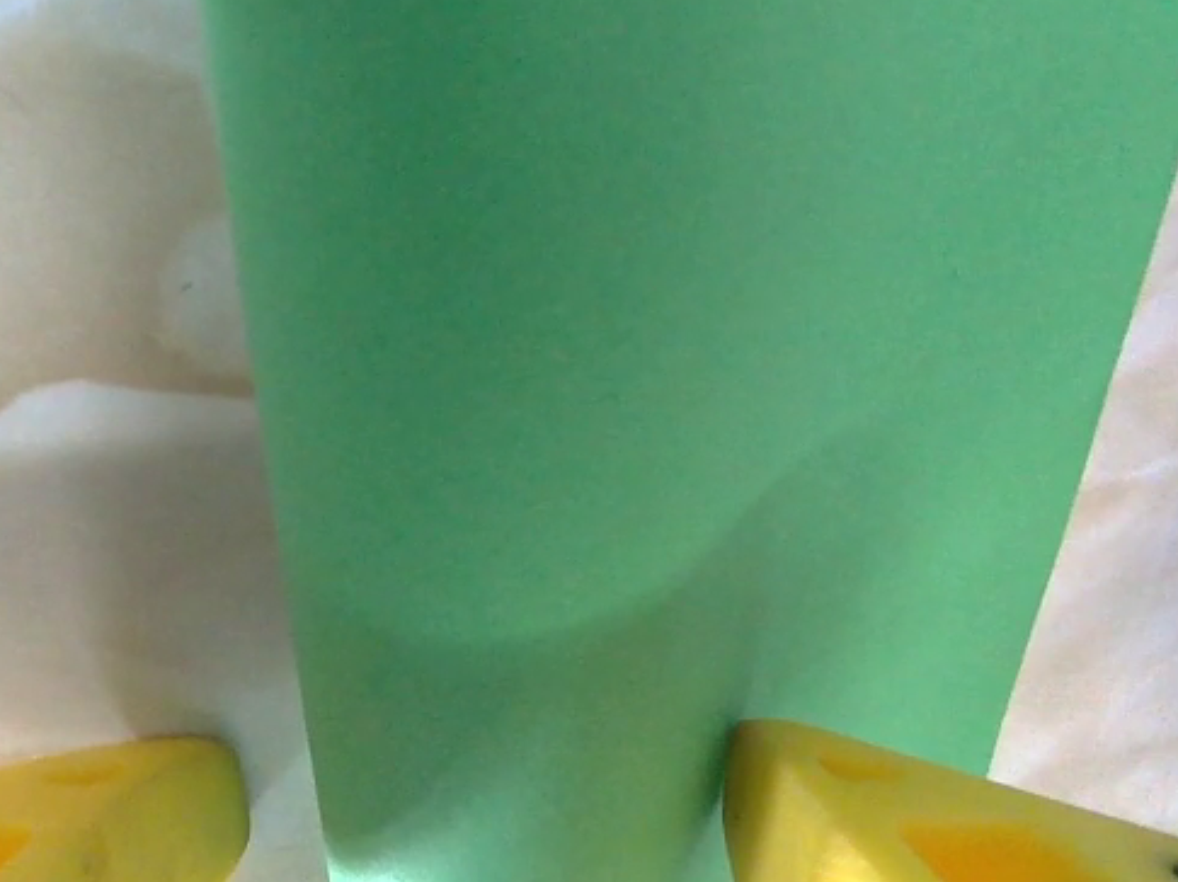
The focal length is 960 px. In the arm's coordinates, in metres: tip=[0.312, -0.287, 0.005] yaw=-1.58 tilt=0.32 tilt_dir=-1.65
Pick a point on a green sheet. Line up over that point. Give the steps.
Green sheet: at (701, 178)
Going straight down, the gripper lands at: (464, 763)
Gap right in the picture ≈ 0.014 m
Gap up in the picture ≈ 0.058 m
Picture right, in the arm's axes = (cos(yaw), sin(yaw)) = (cos(-1.58), sin(-1.58)) = (-0.009, -1.000)
Picture up, in the arm's axes = (-sin(yaw), cos(yaw)) = (1.000, -0.009)
Move = gap right × picture right + gap up × picture up = 0.014 × (-0.009, -1.000) + 0.058 × (1.000, -0.009) = (0.058, -0.015) m
Goal = tip + move = (0.312, -0.287) + (0.058, -0.015) = (0.370, -0.302) m
Length of the move = √(0.058² + (-0.015)²) = 0.060 m
Lined up to begin with (within 0.02 m)? 0.060 ≥ 0.02, so no
